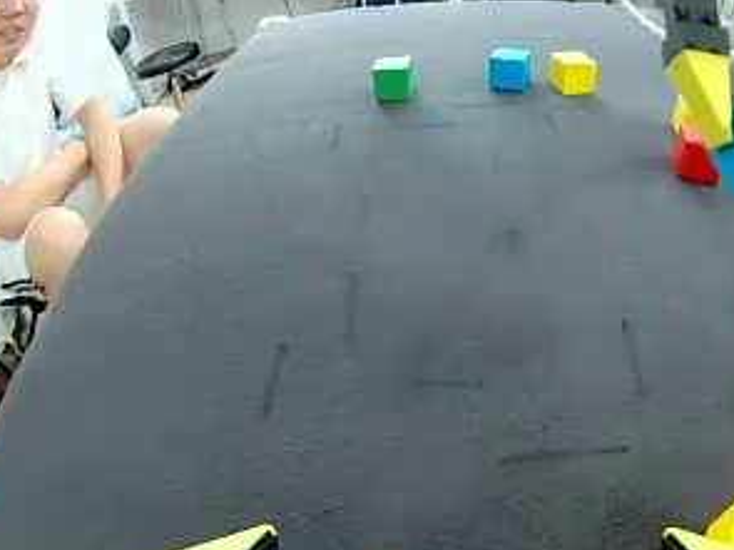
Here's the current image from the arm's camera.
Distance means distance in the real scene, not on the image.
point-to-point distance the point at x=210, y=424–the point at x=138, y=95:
261.6 centimeters
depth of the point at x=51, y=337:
29.1 centimeters
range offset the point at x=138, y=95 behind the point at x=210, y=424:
215.4 centimeters
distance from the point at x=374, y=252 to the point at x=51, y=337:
21.3 centimeters
